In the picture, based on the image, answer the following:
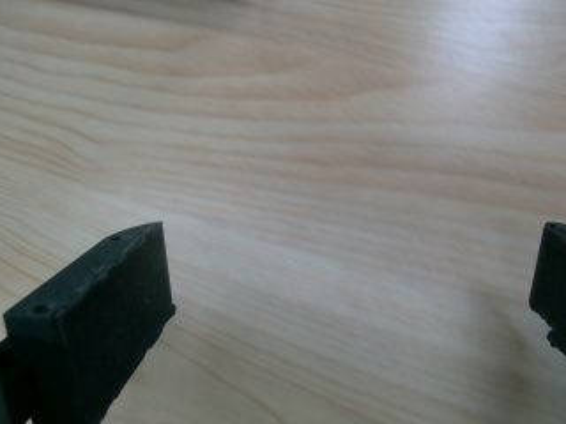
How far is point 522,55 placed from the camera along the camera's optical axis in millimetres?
156

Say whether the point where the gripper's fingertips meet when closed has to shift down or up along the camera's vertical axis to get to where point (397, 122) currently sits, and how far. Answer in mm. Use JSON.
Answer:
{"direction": "up", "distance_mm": 44}

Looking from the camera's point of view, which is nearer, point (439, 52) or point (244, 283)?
point (244, 283)

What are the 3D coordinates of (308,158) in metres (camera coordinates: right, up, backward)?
(0.010, 0.021, -0.148)

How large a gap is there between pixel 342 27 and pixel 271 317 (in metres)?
0.129

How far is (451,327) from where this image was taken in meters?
0.113

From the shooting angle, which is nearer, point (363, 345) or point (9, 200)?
point (363, 345)

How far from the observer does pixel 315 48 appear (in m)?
0.167

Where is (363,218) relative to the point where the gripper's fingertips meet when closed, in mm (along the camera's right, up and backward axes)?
(10, 6, -23)

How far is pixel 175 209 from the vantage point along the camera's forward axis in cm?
14.3

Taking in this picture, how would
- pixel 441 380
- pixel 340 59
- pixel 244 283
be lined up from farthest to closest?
pixel 340 59 > pixel 244 283 > pixel 441 380

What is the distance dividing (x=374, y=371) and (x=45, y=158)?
0.471ft

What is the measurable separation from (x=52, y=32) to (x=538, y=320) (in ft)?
0.779

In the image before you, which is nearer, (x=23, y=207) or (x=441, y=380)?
(x=441, y=380)

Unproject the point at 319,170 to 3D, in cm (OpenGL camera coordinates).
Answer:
(1.4, 1.6, -14.5)

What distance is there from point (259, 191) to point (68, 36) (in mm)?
128

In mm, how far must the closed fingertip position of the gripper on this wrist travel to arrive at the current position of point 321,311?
26

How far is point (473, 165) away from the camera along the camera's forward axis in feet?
0.449

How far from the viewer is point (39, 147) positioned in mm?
159

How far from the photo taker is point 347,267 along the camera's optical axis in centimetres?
12.7

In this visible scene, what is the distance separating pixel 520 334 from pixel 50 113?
193 millimetres

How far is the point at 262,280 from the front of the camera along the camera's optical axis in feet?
0.423

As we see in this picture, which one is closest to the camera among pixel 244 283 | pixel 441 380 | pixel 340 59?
pixel 441 380

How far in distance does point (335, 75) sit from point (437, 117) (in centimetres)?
4.6

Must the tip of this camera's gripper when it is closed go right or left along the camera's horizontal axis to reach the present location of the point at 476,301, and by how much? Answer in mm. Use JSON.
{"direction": "right", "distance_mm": 42}

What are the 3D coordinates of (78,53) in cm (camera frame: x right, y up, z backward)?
(-9.2, 7.2, -18.3)

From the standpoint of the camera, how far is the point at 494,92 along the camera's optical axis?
0.150 m
